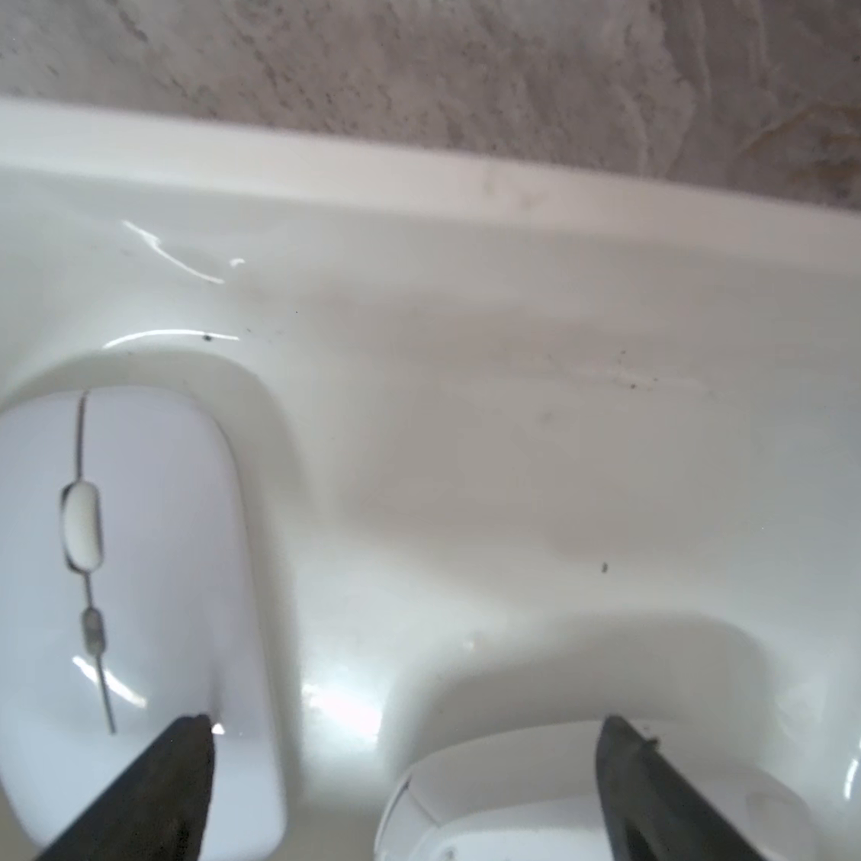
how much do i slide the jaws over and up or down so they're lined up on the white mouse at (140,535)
5.0 centimeters left, 3.2 centimeters up
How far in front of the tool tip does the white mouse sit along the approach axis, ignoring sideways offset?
1.6 centimeters
